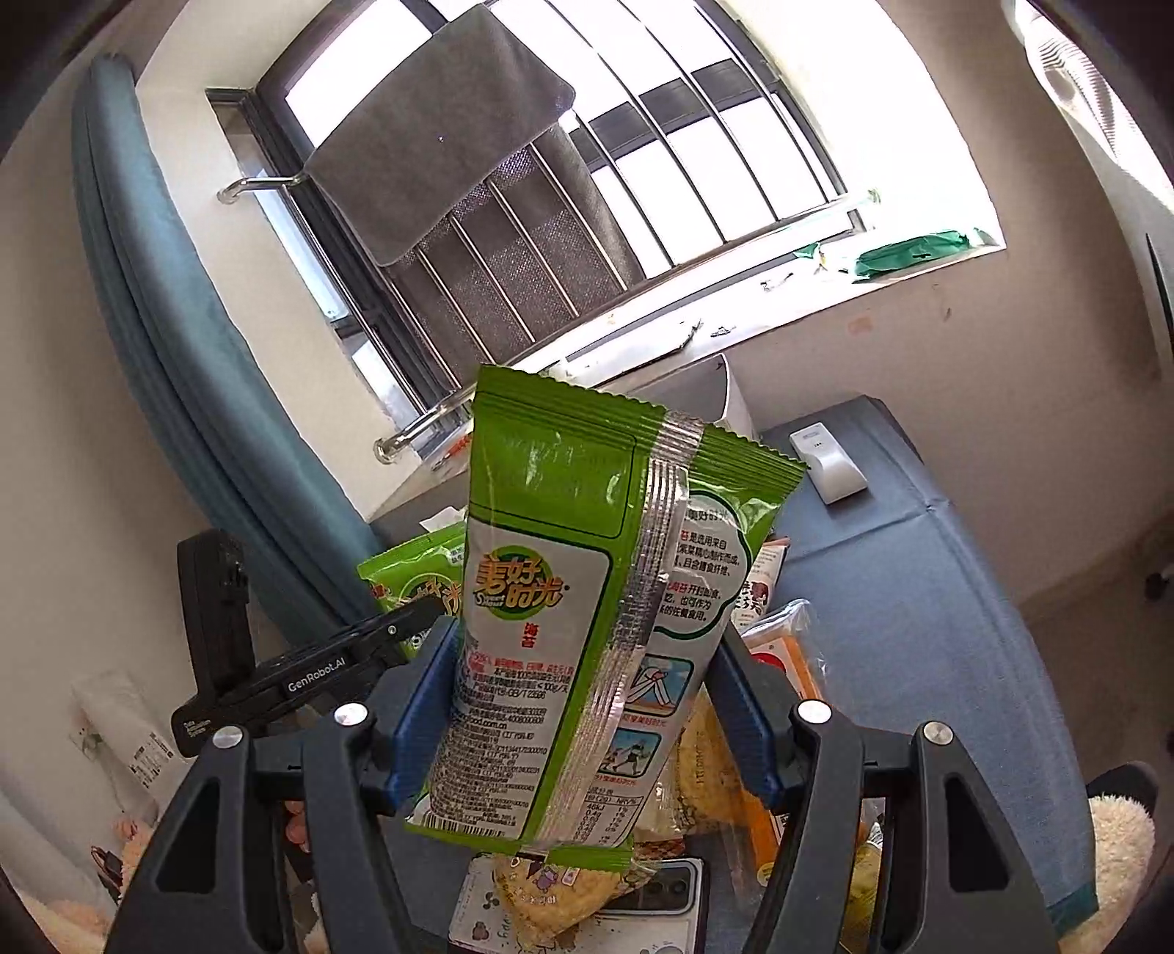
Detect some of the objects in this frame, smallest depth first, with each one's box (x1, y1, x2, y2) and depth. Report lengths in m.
round cracker package: [677, 688, 743, 831], 0.190 m
white remote control: [790, 423, 867, 504], 0.354 m

